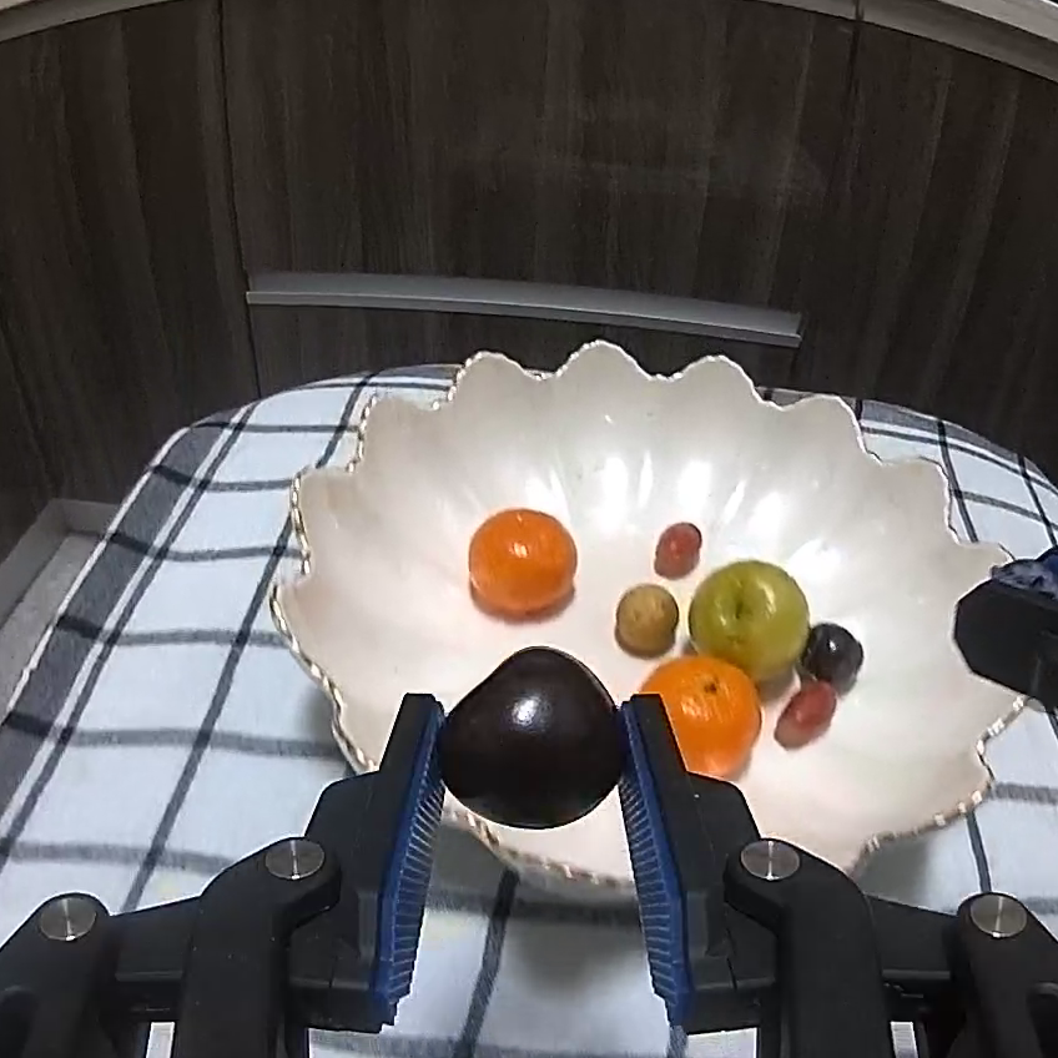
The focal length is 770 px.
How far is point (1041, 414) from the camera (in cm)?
75.0
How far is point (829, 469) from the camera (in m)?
0.35
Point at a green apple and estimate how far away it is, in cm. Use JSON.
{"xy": [747, 616], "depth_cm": 27.5}
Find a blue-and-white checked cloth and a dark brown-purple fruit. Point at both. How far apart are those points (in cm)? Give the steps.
Blue-and-white checked cloth: at (139, 673), depth ≈ 28.6 cm
Dark brown-purple fruit: at (529, 750), depth ≈ 10.5 cm
Offset in the image plane ≈ 16.6 cm
Depth offset = 28.6 - 10.5 = 18.1 cm
Straight-line distance = √(offset in the image plane² + depth offset²) = √(16.6² + 18.1²) = 24.6 cm
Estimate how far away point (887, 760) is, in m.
0.25
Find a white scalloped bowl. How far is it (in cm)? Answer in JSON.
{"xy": [401, 473], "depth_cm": 33.1}
